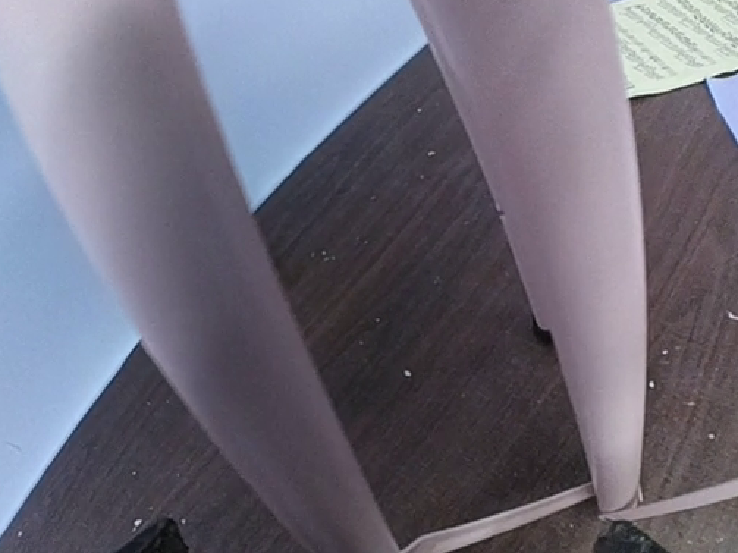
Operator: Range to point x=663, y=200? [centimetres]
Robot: Roughly 30.2 centimetres.
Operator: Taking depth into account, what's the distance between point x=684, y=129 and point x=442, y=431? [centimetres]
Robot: Roughly 30.2 centimetres.
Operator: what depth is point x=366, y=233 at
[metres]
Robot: Roughly 0.418 metres.
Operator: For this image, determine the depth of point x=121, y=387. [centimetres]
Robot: Roughly 44.9 centimetres.
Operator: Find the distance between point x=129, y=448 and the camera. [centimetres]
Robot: Roughly 39.1 centimetres.
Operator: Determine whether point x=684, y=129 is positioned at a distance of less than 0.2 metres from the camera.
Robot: No.
